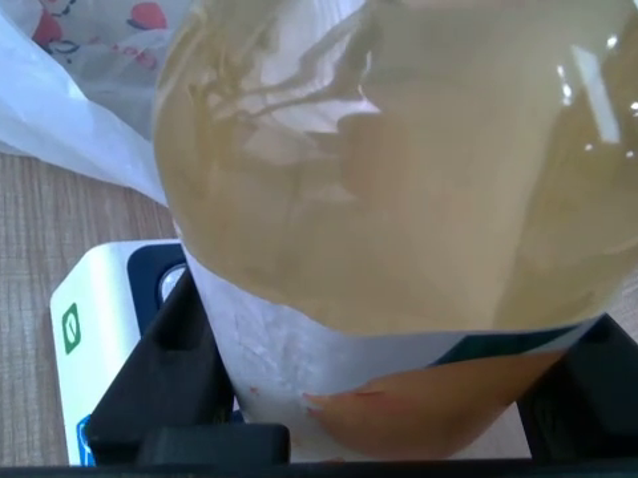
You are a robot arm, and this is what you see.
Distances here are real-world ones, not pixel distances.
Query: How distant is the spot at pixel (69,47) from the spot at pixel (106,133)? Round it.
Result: approx. 0.15 meters
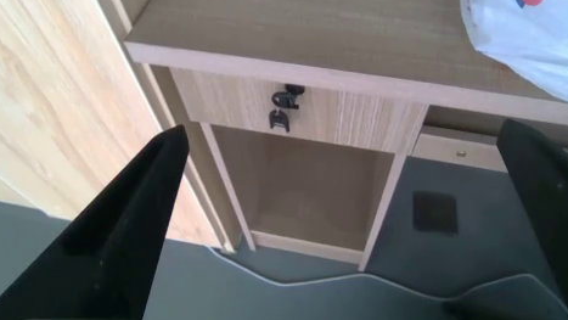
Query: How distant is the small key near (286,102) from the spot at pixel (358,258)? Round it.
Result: approx. 0.62 meters
